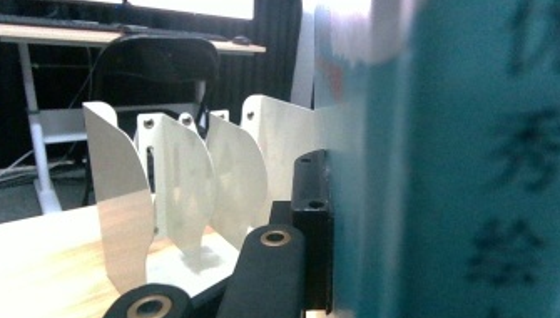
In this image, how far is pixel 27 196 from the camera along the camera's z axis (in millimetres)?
1692

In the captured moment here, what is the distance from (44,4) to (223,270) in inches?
65.42

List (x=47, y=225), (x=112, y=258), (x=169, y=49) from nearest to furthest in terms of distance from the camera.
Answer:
(x=112, y=258), (x=47, y=225), (x=169, y=49)

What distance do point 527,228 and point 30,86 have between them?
1792mm

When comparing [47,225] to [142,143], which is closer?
[142,143]

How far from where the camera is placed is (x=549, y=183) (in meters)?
0.037

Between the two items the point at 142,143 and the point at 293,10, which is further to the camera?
the point at 293,10

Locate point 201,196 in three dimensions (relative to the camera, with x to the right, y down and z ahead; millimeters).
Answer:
(-68, 33, 324)

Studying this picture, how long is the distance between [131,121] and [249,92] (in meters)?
1.001

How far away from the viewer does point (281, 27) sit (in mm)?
2294

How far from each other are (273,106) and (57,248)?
276 mm

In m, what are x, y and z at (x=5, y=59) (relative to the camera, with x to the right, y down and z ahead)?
(-1.179, -0.428, 1.673)

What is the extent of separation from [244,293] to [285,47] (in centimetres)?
241.7

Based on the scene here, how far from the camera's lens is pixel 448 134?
3.8 centimetres

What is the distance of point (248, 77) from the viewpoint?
2286 mm

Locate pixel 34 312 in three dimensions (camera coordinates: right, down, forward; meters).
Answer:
(-0.206, 0.129, 0.317)

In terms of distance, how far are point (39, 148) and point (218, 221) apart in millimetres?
1512

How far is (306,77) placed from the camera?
8.244 feet

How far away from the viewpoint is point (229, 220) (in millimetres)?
393

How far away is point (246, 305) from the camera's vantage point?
61mm

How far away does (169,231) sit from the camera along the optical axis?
39.4 centimetres

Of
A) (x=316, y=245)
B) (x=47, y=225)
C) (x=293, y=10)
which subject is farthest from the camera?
(x=293, y=10)
